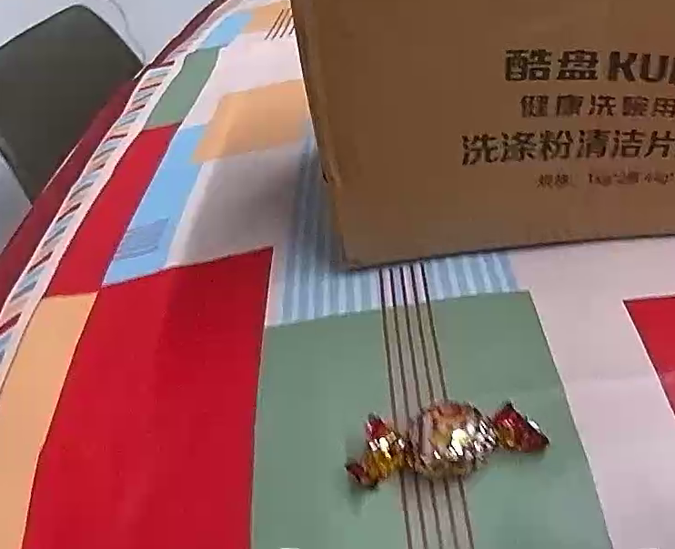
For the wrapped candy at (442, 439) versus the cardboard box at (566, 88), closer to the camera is the wrapped candy.
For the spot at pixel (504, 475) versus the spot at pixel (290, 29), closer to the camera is the spot at pixel (504, 475).
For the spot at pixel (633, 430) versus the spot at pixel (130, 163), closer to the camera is the spot at pixel (633, 430).
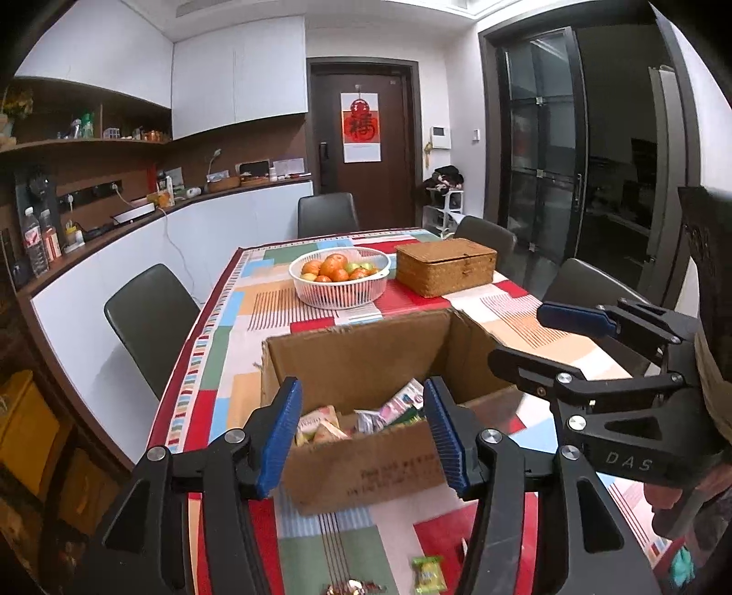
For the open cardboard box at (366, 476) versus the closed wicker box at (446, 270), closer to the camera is the open cardboard box.
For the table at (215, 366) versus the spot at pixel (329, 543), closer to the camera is the spot at pixel (329, 543).
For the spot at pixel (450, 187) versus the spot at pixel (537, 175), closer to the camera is the spot at pixel (537, 175).
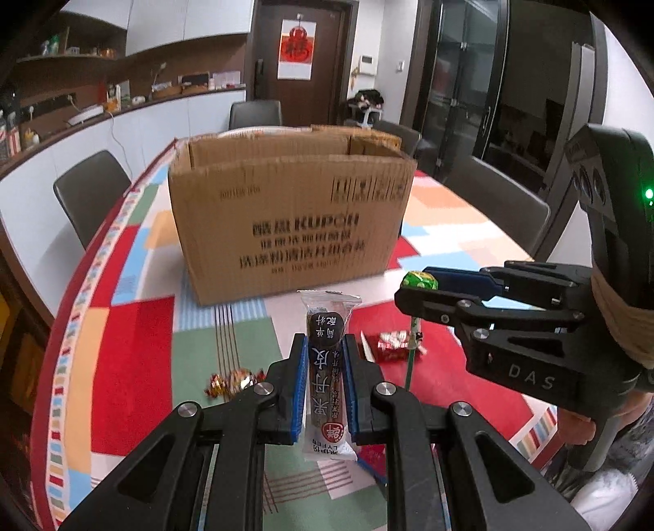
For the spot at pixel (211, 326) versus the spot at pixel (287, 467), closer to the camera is the spot at pixel (287, 467).
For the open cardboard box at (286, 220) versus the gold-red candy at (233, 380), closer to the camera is the gold-red candy.
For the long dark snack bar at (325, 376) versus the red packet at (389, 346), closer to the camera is the long dark snack bar.
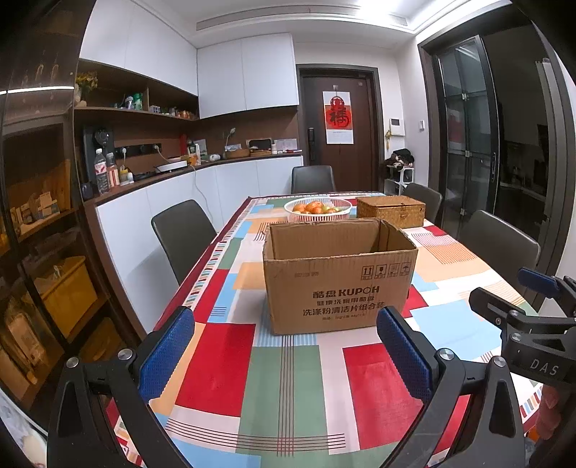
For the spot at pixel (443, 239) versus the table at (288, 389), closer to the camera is the table at (288, 389).
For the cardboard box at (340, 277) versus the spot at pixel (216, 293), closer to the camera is the cardboard box at (340, 277).
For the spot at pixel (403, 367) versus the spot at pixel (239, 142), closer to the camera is the spot at pixel (403, 367).
